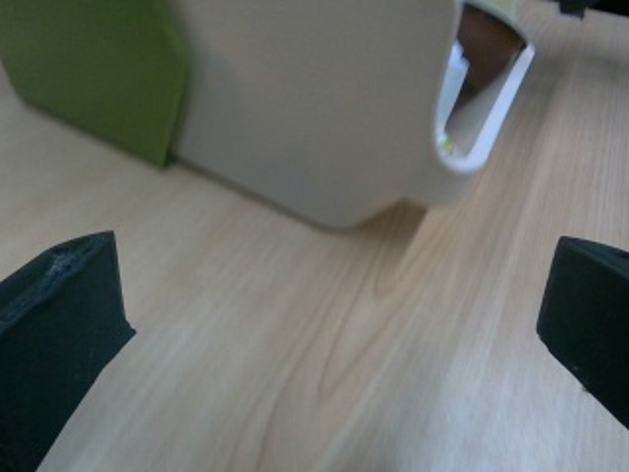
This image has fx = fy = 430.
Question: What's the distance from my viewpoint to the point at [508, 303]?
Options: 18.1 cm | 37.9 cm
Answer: 18.1 cm

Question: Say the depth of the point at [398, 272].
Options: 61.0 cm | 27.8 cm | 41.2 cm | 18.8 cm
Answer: 18.8 cm

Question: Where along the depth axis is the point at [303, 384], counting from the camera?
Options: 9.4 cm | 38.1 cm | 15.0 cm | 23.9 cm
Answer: 15.0 cm

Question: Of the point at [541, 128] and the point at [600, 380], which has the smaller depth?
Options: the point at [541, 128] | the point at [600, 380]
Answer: the point at [600, 380]

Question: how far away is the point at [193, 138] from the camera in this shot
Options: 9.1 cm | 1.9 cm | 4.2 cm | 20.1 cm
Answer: 20.1 cm

